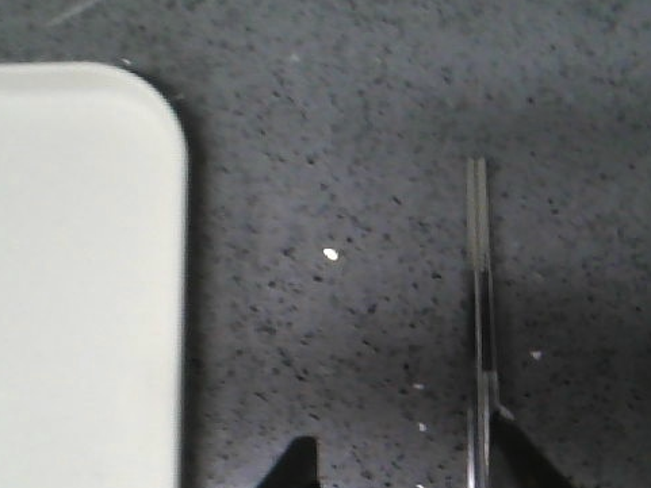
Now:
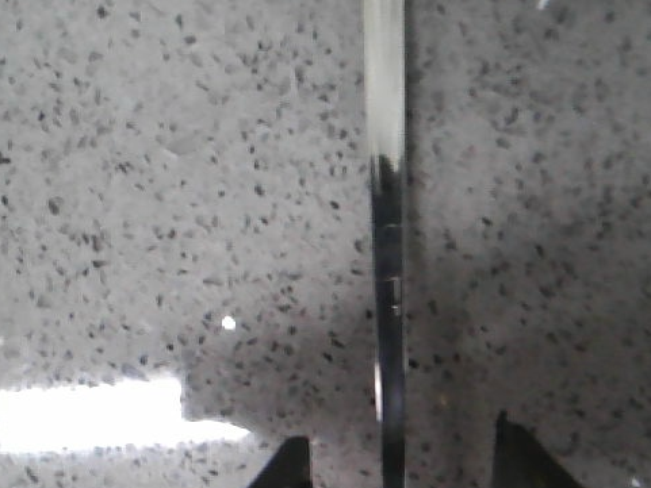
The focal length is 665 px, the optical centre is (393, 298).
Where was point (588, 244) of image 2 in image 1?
out of view
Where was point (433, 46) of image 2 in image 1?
out of view
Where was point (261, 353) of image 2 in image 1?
[590, 401]
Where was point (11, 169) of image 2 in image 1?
[441, 280]
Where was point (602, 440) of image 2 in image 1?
out of view
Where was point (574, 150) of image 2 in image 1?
out of view
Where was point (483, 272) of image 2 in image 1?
out of view
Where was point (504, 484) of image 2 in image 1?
on the gripper
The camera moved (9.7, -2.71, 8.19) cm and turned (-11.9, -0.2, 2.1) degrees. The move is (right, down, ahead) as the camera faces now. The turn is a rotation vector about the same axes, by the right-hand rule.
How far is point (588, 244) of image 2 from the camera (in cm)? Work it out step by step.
In image 1: out of view, so can't triangulate
Depth by eye ≈ 14.5 cm
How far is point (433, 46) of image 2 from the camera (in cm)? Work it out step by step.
In image 1: out of view, so can't triangulate
Depth by eye ≈ 14.0 cm
